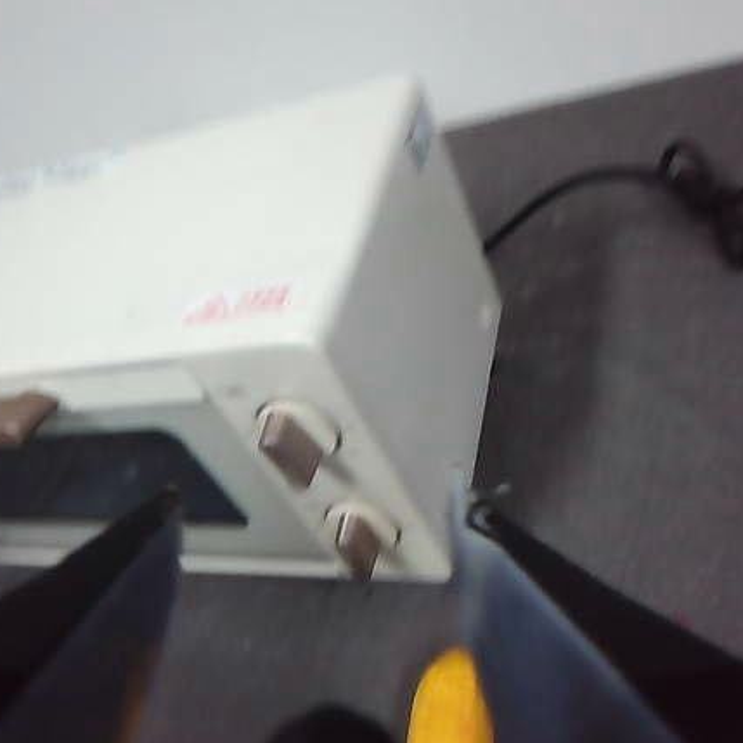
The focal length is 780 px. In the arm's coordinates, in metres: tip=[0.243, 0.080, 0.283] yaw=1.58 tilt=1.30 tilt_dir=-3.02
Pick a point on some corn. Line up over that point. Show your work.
Corn: at (451, 717)
Where the gripper would land: below the picture
Error right in the picture ≈ -0.025 m
Error up in the picture ≈ 0.082 m
Picture right, in the arm's axes = (cos(yaw), sin(yaw)) = (cos(1.58), sin(1.58)) = (-0.009, 1.000)
Picture up, in the arm's axes = (-sin(yaw), cos(yaw)) = (-1.000, -0.009)
Move = error right × picture right + error up × picture up = -0.025 × (-0.009, 1.000) + 0.082 × (-1.000, -0.009) = (-0.082, -0.026) m
Goal = tip + move = (0.243, 0.080) + (-0.082, -0.026) = (0.161, 0.054) m
Distance to move = √((-0.082)² + (-0.026)²) = 0.086 m
Lined up before moving (within 0.02 m)? 0.086 ≥ 0.02, so no
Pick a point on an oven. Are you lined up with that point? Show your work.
Oven: at (186, 324)
Where the gripper would land: below the picture
Error right in the picture ≈ -0.080 m
Error up in the picture ≈ 0.171 m
Picture right, in the arm's axes = (cos(yaw), sin(yaw)) = (cos(1.58), sin(1.58)) = (-0.009, 1.000)
Picture up, in the arm's axes = (-sin(yaw), cos(yaw)) = (-1.000, -0.009)
Move = error right × picture right + error up × picture up = -0.080 × (-0.009, 1.000) + 0.171 × (-1.000, -0.009) = (-0.170, -0.082) m
Goal = tip + move = (0.243, 0.080) + (-0.170, -0.082) = (0.073, -0.002) m
Distance to move = √((-0.170)² + (-0.082)²) = 0.189 m
Lined up (within 0.02 m)? 0.189 ≥ 0.02, so no
